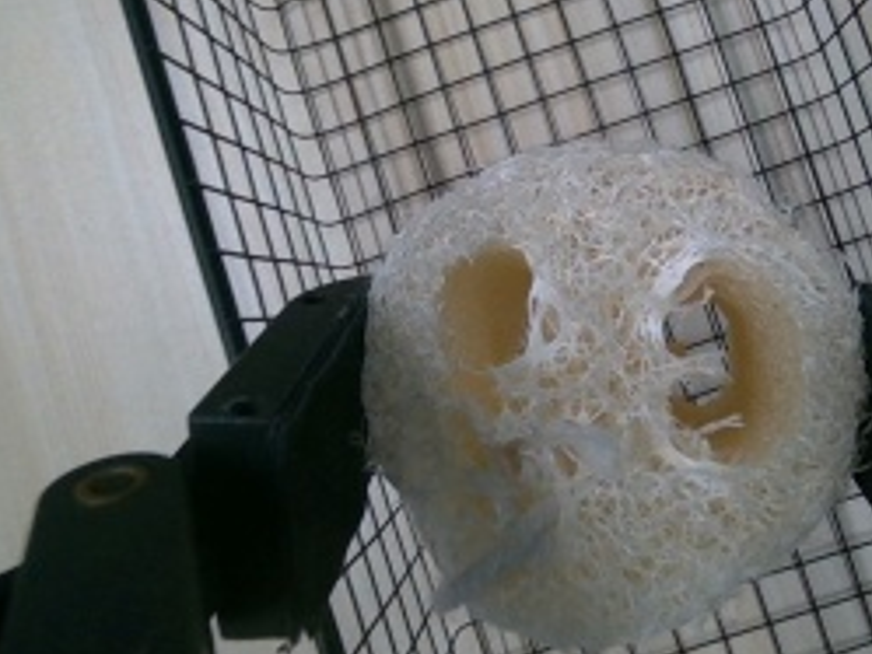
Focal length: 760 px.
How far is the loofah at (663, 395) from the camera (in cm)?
8.7
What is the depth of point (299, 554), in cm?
7.1
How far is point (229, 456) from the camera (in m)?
0.067
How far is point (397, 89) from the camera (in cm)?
21.8
